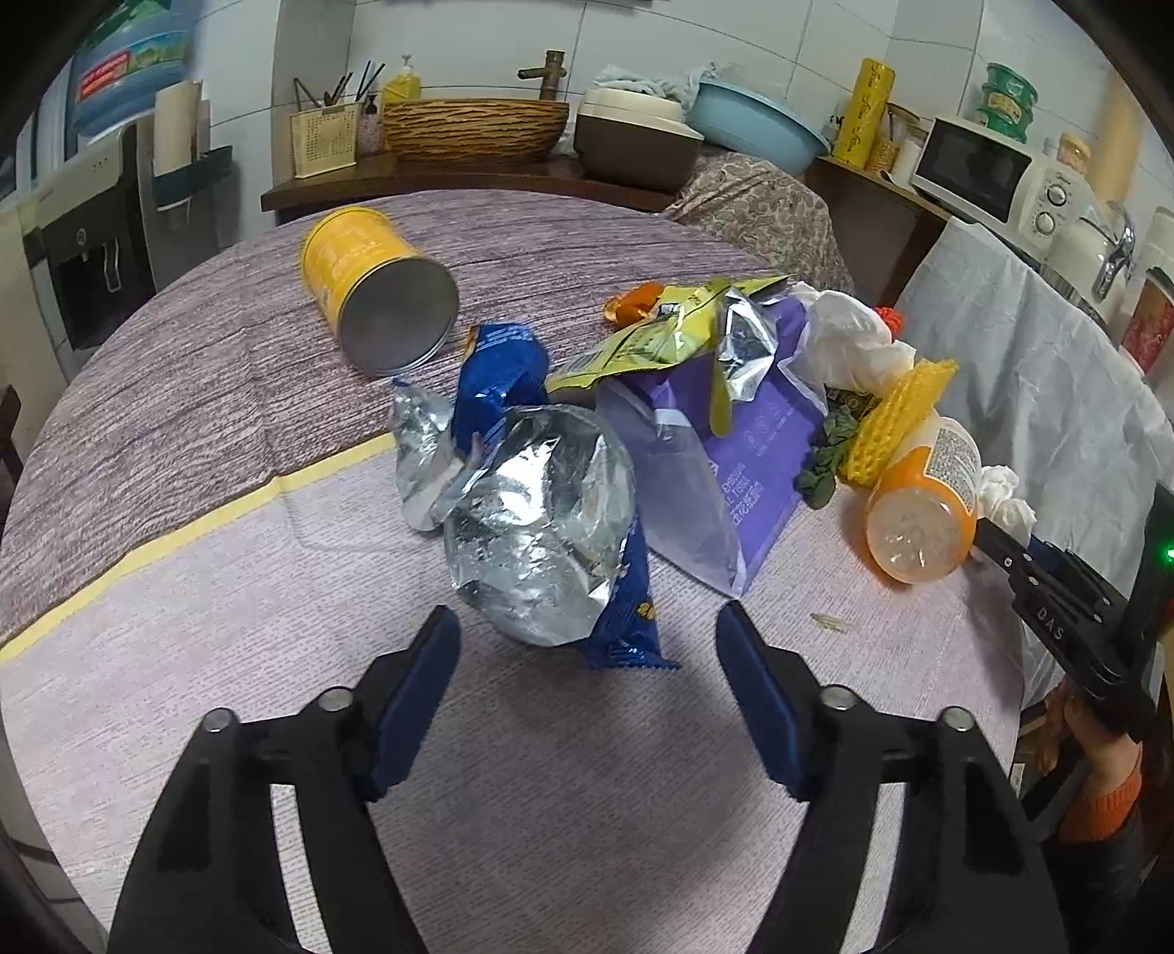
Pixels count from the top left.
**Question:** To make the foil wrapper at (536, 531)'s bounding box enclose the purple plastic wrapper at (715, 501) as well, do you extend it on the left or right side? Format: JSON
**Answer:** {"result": "right"}

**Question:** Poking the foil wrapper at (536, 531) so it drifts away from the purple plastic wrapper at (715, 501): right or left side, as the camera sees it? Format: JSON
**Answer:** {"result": "right"}

